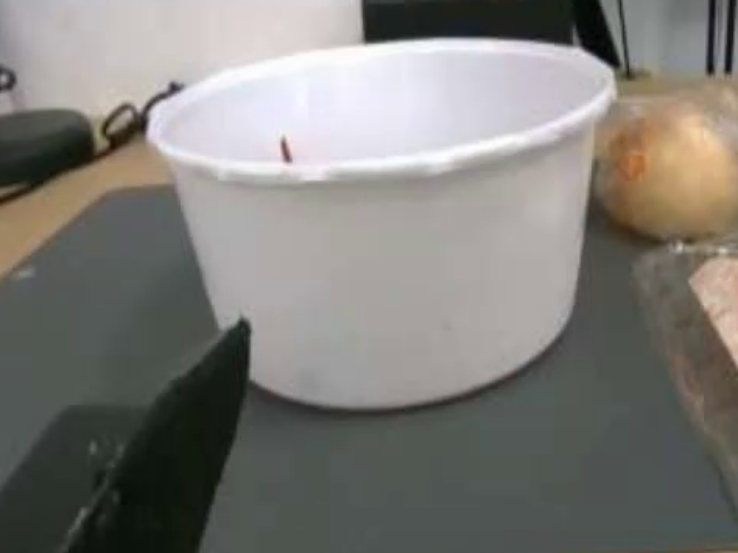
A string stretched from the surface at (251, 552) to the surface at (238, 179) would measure 10.9 cm.
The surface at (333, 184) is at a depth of 30.1 cm.
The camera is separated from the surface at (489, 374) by 34.8 cm.
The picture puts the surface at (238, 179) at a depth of 31.3 cm.
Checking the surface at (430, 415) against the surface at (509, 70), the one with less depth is the surface at (430, 415).
